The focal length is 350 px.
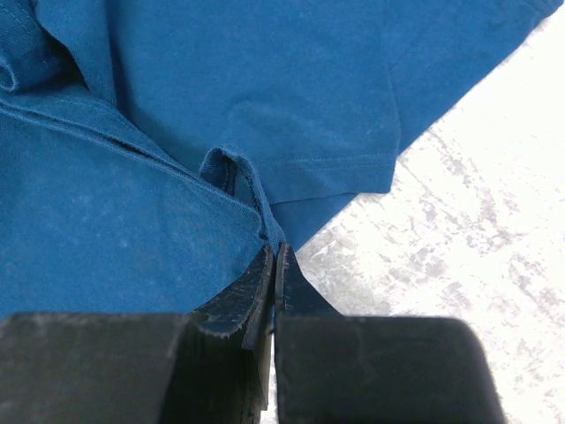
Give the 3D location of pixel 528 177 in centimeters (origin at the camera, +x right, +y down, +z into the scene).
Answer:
(16.0, -2.2, 23.0)

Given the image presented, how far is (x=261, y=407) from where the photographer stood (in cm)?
7.5

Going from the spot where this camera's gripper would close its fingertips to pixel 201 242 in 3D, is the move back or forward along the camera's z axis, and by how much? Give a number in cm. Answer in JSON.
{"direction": "forward", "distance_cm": 4.7}

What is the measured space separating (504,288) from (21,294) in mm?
306

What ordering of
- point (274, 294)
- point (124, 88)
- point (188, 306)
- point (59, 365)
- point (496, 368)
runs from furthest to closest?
point (496, 368)
point (188, 306)
point (124, 88)
point (274, 294)
point (59, 365)

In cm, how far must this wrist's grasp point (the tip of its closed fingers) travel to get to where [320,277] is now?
7.6

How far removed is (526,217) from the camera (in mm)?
234

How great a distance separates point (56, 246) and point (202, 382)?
19.5 cm

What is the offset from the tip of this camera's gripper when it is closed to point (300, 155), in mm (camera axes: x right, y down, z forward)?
(11, -48, 37)

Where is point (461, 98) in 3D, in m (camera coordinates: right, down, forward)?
(0.105, -0.068, 0.209)

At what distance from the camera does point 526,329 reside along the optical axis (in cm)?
24.7

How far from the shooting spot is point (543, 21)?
216 millimetres

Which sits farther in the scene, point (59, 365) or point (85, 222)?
point (85, 222)

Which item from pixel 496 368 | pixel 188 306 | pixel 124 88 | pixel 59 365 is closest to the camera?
pixel 59 365

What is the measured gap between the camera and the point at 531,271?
24.1cm

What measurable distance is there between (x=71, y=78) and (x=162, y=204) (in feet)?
0.259

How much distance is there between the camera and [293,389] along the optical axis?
0.030 m

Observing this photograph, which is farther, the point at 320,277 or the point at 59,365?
the point at 320,277

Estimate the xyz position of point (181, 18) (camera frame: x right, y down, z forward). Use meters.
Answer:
(-0.057, -0.101, 0.181)

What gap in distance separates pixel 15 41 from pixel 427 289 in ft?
0.853

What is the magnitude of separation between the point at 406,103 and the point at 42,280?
23.2 centimetres

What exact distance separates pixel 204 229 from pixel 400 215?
0.397ft

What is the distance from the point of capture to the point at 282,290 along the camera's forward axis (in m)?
0.094

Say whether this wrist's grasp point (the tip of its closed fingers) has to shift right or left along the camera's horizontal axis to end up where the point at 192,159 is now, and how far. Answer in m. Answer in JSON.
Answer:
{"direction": "left", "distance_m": 0.047}

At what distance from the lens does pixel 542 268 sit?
0.794ft

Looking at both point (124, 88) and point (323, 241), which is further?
point (323, 241)

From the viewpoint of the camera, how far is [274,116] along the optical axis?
0.182m
